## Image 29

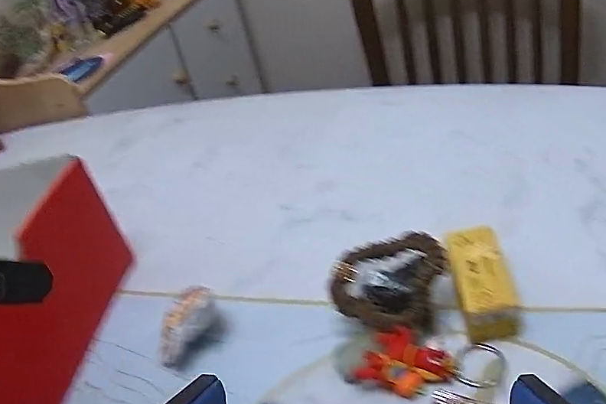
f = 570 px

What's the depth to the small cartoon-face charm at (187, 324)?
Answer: The camera is 0.350 meters from the small cartoon-face charm at (187, 324).
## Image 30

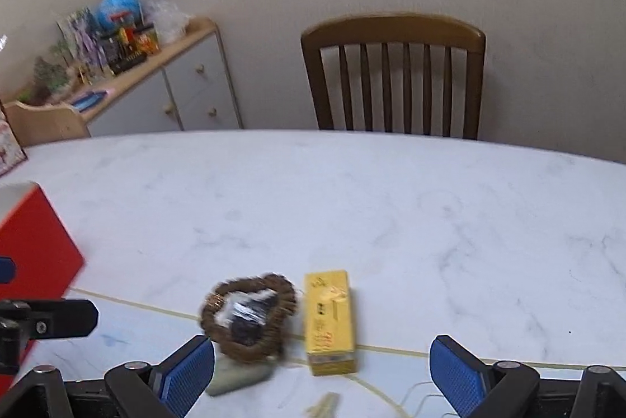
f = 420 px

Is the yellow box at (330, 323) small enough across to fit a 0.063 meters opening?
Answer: Yes
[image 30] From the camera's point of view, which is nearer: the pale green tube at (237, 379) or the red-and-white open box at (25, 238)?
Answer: The pale green tube sits closer.
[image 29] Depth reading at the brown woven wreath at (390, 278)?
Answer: Roughly 0.353 meters from the viewpoint.
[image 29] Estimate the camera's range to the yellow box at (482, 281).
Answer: Close to 0.333 meters.
